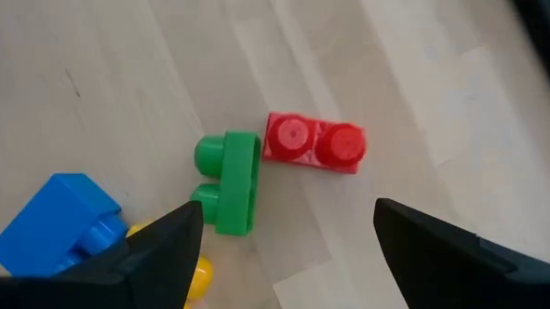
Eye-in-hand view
- If the red block at (x=315, y=143) were pushed straight away from the green block at (x=232, y=181), which way would it move from the camera's view, left or right?
[1] right
[2] left
- [1]
- If a cloth were dragged sideways across the view toward the right, which would be the final one it met, the green block at (x=232, y=181) or the red block at (x=315, y=143)?
[1] the red block
[2] the green block
- [1]
